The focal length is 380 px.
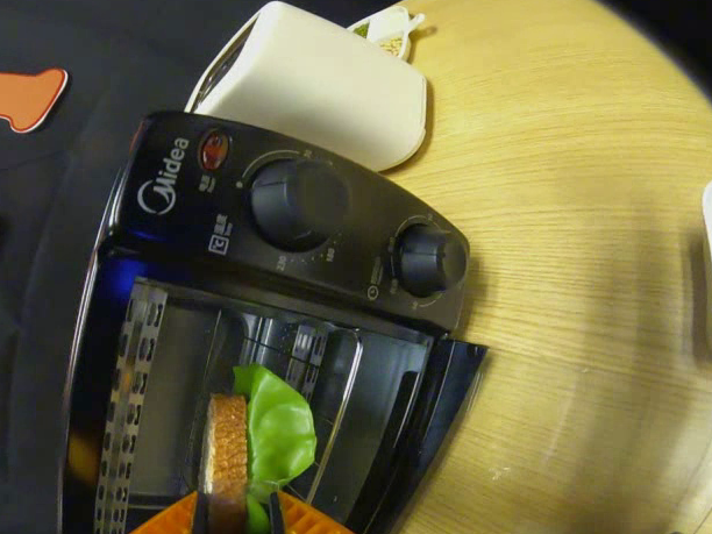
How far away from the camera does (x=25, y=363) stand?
0.385 m

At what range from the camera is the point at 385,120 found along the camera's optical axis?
252 mm

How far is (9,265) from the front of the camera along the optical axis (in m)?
0.383

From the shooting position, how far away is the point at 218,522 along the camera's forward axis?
0.093 meters

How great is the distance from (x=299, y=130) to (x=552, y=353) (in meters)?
0.214

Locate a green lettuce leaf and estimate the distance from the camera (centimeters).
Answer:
(278,432), 12.5 centimeters

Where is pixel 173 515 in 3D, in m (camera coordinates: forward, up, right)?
(0.088, -0.093, -0.054)

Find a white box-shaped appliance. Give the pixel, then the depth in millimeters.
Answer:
[321,83], 219 millimeters

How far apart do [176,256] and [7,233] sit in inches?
20.46

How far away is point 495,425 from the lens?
178 mm

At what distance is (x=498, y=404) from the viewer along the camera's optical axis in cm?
18.3

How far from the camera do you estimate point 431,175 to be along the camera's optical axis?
28.4 centimetres

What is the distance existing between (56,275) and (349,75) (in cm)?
49.5

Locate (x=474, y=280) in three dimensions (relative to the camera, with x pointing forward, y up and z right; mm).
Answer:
(227, -6, 73)

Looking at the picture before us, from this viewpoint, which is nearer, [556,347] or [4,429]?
[556,347]

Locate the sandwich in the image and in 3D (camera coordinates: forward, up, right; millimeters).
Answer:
(228, 472), at (107, -80, -40)

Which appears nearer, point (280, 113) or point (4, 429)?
point (280, 113)

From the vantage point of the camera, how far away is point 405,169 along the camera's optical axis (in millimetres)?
307

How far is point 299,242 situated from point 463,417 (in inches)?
5.80
